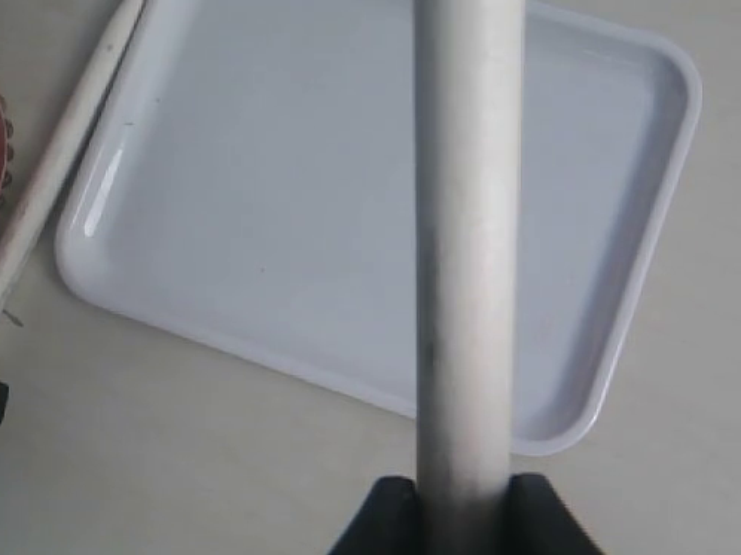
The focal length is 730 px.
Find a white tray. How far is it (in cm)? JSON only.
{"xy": [240, 215], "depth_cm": 34.4}
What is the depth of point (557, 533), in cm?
9.5
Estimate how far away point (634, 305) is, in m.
0.32
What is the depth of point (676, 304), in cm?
32.0
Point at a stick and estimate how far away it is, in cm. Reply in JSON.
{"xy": [467, 40], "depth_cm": 9.1}
